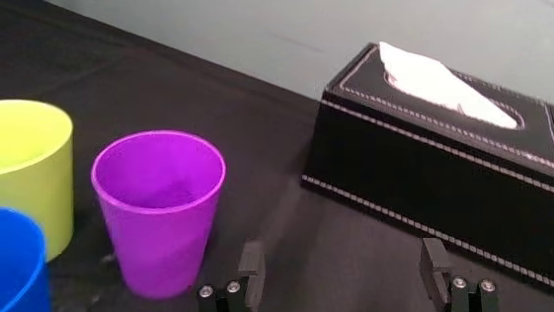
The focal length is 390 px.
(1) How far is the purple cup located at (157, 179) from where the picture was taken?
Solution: I'd estimate 23 cm.
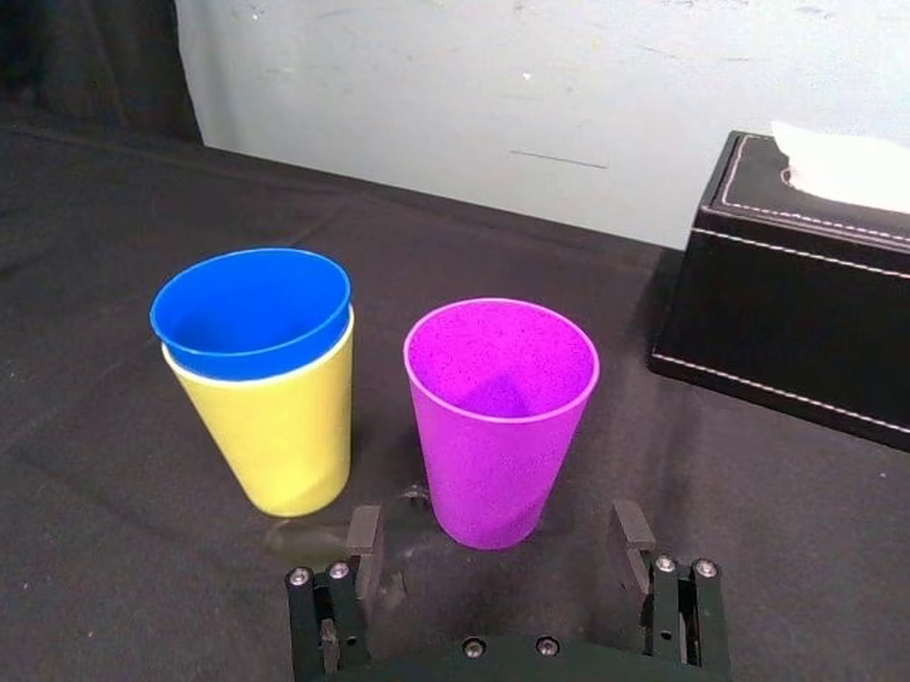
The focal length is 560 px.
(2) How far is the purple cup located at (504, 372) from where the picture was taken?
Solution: I'd estimate 22 cm.
